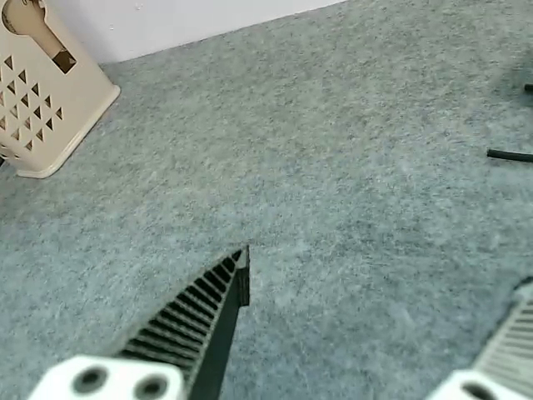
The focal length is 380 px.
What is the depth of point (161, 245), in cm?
26.0
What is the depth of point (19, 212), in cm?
35.7
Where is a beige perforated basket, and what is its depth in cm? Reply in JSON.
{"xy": [42, 84], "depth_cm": 36.6}
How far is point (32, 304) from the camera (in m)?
0.271
